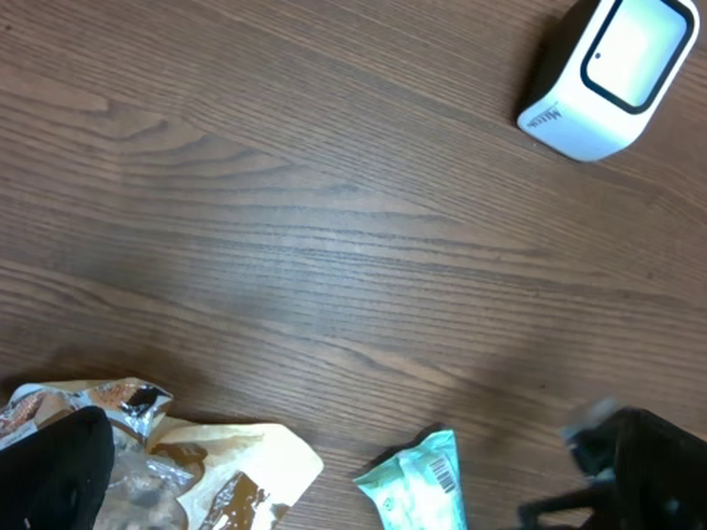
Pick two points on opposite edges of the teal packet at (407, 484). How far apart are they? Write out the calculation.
Actual span ≈ 7.9 cm
Opposite edges: (362, 490), (459, 479)
Span in the image = √((459 - 362)² + (490 - 479)²) = 98 px
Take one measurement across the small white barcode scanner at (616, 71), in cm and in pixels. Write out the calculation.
Actual span ≈ 10.3 cm
Opposite edges: (553, 34), (661, 98)
Span in the image = √((661 - 553)² + (98 - 34)²) = 126 px
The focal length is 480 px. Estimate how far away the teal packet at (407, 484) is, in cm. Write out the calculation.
Depth = focal length · actual span / span in the image = 480 · 7.9 / 98 = 38.7 cm
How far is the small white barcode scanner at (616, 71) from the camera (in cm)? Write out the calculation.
Depth = focal length · actual span / span in the image = 480 · 10.3 / 126 = 39.2 cm
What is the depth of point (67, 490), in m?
0.075
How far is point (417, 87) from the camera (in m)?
0.397
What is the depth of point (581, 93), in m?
0.368
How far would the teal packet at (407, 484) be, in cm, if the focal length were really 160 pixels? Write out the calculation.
Depth = focal length · actual span / span in the image = 160 · 7.9 / 98 = 12.9 cm
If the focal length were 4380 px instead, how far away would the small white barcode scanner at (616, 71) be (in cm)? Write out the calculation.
Depth = focal length · actual span / span in the image = 4380 · 10.3 / 126 = 358.0 cm
